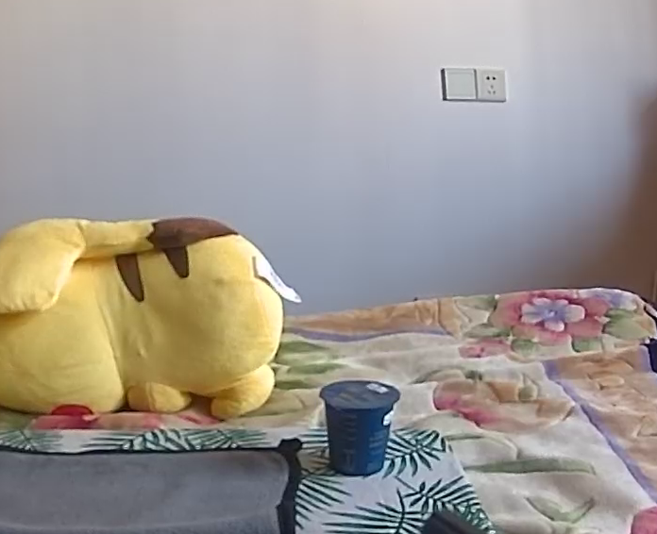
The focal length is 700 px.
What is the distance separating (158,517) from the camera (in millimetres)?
477

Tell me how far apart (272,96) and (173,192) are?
35.6cm

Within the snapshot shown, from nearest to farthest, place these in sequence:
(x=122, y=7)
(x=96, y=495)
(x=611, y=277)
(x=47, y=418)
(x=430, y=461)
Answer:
1. (x=96, y=495)
2. (x=430, y=461)
3. (x=47, y=418)
4. (x=122, y=7)
5. (x=611, y=277)

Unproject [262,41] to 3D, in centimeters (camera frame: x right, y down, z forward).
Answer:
(-14.9, -57.3, 171.2)

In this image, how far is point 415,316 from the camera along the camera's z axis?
1060 mm

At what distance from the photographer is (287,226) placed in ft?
5.90

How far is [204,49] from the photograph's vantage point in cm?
170.7

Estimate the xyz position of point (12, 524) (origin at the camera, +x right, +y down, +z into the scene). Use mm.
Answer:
(-221, 181, 435)

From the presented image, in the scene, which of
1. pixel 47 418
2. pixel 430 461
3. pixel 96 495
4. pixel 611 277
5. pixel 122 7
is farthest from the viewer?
pixel 611 277

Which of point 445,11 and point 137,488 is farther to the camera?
point 445,11

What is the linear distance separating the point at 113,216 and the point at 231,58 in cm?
51.4

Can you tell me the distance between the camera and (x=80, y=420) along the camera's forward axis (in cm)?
71.9

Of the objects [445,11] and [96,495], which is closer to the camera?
[96,495]

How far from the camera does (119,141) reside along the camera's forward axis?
173.4 cm

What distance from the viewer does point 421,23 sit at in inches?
67.89

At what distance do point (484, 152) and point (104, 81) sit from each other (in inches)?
39.16

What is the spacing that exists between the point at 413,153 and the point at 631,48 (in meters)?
0.71

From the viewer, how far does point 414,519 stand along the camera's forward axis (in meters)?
0.51

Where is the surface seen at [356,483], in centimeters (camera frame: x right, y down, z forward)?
(2.6, 17.8, 56.3)

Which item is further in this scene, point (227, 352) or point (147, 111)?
point (147, 111)

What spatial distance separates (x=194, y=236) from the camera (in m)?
0.80

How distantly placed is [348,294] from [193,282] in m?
1.09

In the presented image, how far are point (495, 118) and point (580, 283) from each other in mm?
501
